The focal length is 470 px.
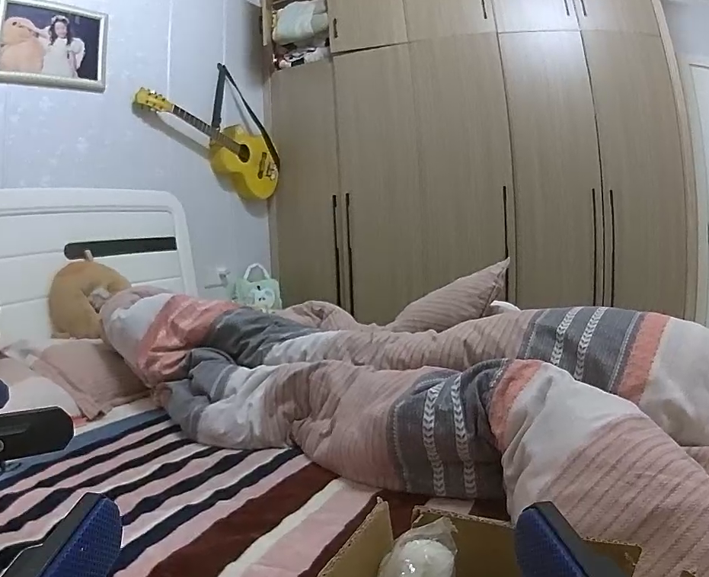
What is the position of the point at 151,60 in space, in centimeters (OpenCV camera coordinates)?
(-85.1, -104.7, 176.9)

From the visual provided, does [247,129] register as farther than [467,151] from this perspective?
Yes

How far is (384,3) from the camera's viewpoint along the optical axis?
216.7 centimetres

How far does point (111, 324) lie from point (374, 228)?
4.960ft

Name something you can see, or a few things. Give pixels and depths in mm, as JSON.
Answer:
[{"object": "tan plush", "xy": [79, 302], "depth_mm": 1264}]

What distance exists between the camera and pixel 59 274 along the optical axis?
49.51 inches

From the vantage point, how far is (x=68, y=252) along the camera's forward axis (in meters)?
1.316

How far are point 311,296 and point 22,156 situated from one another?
161.5 cm

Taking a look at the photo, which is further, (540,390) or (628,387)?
(628,387)

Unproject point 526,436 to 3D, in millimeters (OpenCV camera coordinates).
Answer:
(181, 146, 446)

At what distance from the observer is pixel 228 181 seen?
2276 mm

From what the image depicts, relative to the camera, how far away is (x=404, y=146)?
7.287 feet

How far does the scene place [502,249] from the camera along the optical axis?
2076 millimetres

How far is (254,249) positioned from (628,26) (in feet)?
7.394

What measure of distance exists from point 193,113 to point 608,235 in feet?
6.391

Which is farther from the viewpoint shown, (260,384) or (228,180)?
(228,180)

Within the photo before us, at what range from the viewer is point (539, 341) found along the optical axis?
0.674 m

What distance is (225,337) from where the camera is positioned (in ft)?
3.201
